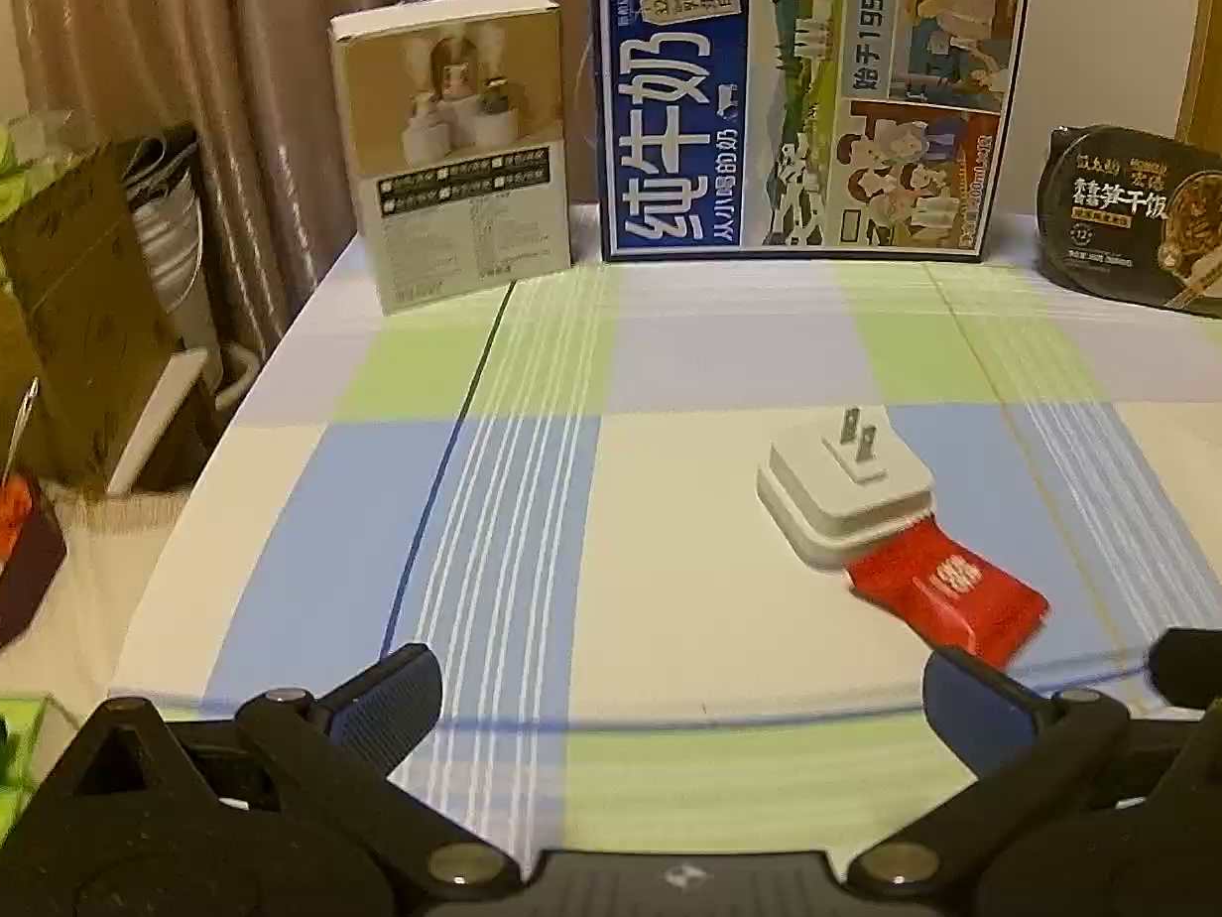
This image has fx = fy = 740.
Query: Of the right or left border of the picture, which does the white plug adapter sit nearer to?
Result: right
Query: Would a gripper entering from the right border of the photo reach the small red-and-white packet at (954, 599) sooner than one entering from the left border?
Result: yes
